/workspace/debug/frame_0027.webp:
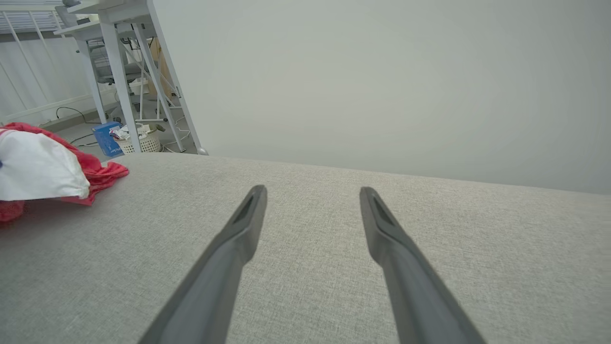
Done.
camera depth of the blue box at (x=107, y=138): 1553 millimeters
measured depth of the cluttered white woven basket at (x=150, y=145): 1456 millimeters
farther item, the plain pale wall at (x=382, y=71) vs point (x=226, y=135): point (x=226, y=135)
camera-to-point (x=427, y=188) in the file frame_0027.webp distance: 327 millimeters
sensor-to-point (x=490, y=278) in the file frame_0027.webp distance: 194 millimeters
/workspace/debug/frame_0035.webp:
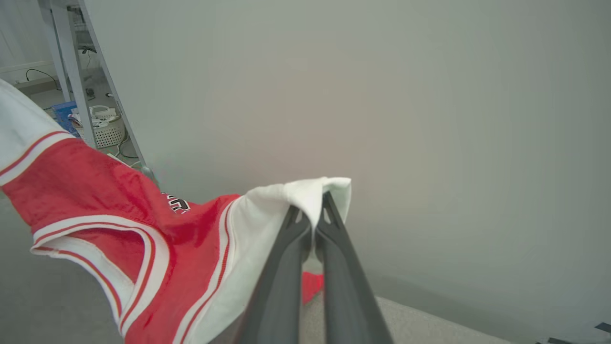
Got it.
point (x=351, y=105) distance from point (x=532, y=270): 407 millimeters
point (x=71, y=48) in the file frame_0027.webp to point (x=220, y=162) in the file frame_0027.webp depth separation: 1910 millimeters
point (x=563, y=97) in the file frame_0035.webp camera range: 250 millimeters
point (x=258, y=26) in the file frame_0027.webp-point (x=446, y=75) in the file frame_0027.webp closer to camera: point (x=446, y=75) in the file frame_0027.webp
